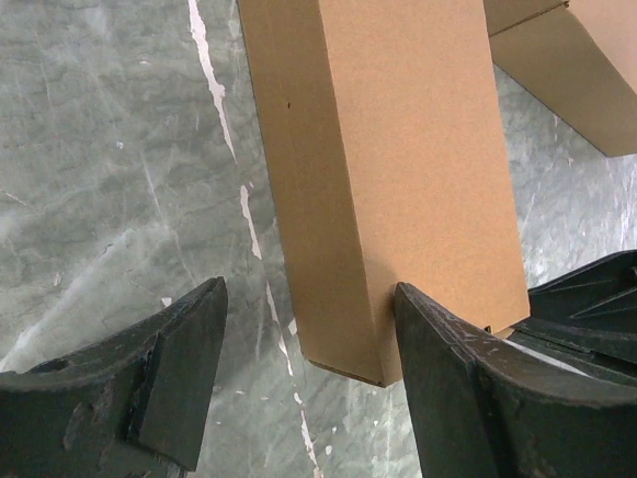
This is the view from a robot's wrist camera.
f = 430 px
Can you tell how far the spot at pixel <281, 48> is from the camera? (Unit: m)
0.160 metres
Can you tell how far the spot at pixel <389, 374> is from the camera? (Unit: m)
0.148 metres
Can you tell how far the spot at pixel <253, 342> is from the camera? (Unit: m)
0.174 metres
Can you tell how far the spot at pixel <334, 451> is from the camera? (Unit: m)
0.195 metres
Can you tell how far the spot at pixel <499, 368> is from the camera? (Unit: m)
0.077 metres
